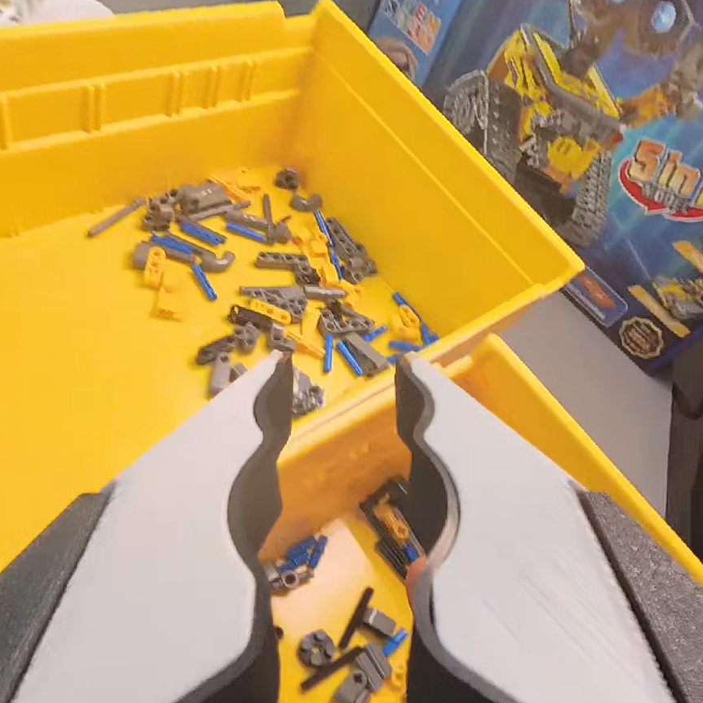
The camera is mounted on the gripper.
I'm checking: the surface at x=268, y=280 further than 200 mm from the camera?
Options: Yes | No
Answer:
Yes
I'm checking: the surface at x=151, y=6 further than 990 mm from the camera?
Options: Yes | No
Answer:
No
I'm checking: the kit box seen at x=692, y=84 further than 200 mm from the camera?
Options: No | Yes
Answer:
Yes
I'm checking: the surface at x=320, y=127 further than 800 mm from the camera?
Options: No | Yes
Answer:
No
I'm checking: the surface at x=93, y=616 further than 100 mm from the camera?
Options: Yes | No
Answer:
No
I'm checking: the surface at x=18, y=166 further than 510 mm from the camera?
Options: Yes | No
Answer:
No
